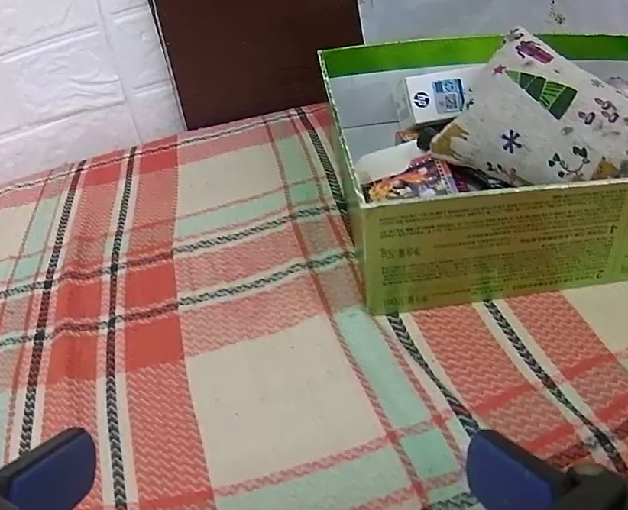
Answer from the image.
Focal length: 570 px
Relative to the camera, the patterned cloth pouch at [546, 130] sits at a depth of 27cm.
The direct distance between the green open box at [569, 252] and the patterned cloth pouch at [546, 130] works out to 6cm.
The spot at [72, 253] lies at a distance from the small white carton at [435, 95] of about 25cm.
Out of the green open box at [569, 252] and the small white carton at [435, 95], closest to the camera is the green open box.
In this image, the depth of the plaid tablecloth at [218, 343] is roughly 28cm.
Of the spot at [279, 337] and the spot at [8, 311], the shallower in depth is the spot at [279, 337].
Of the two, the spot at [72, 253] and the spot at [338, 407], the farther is the spot at [72, 253].
